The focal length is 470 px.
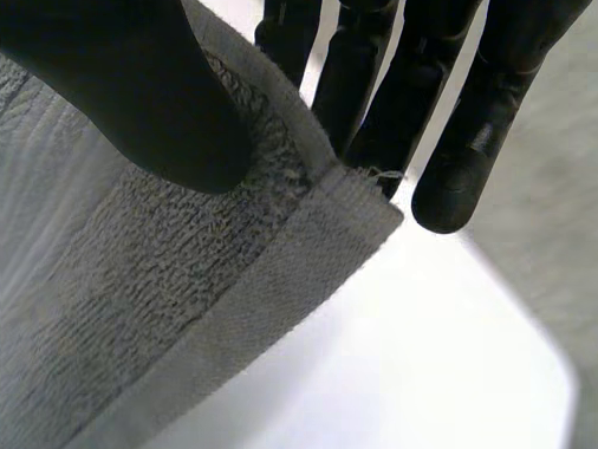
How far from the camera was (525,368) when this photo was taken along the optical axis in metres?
0.60

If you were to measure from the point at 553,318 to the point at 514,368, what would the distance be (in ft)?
0.46

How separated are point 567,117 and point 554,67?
65 millimetres

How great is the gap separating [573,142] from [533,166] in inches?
2.23

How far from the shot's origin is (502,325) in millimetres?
640

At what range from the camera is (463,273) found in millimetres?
665

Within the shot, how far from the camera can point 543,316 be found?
68.8cm

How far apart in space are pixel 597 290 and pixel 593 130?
0.714ft

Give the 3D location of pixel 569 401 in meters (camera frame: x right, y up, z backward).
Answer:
(0.360, -0.236, -0.617)

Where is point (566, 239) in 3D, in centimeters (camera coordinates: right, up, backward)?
(36.8, -2.0, -63.5)

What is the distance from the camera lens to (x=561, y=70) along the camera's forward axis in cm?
58.0

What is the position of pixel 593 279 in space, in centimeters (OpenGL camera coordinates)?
(40.2, -7.5, -63.0)

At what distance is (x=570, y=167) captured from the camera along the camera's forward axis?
607mm

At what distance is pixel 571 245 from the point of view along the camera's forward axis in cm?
63.4

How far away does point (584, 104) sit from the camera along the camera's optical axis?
57.7 cm

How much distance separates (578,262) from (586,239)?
0.119 ft

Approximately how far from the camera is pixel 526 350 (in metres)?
0.63

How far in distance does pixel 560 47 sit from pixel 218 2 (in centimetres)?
49.0
